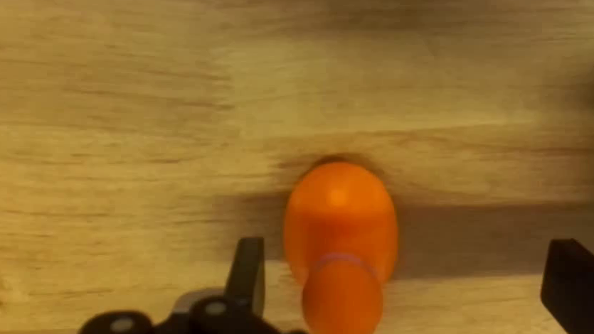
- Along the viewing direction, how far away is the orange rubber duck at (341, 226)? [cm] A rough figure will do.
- 15cm.
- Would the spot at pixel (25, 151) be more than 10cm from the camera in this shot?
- Yes.
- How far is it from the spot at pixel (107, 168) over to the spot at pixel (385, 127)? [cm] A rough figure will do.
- 9cm.
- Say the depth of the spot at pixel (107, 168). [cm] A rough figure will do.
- 18cm.
